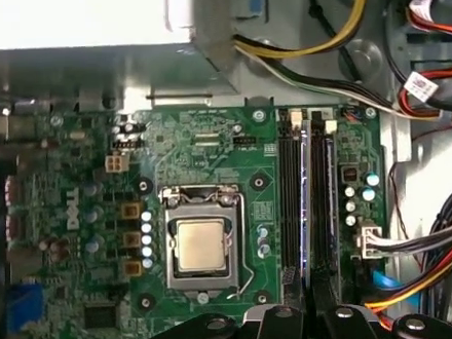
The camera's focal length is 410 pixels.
1. How wide is the CPU socket, so I know how far to open the claw?
4.5 cm or so.
2. Please estimate the real-world length of the CPU socket, taking its longest visible dimension.
6.5 cm end to end.
3. Could you work out the distance between the motherboard at pixel (162, 217) and the CPU socket at pixel (201, 213)?
About 2.6 cm.
